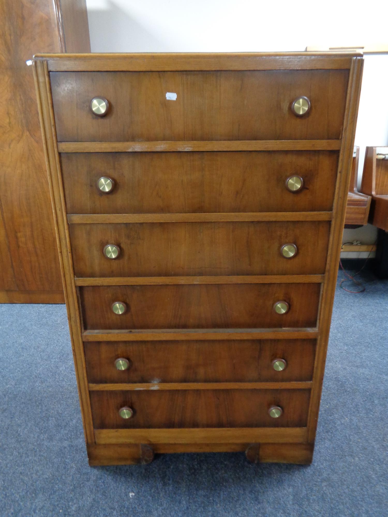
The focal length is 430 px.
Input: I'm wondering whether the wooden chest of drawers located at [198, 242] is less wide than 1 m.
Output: yes
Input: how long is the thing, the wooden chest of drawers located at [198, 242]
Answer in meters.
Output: ~1.12 m
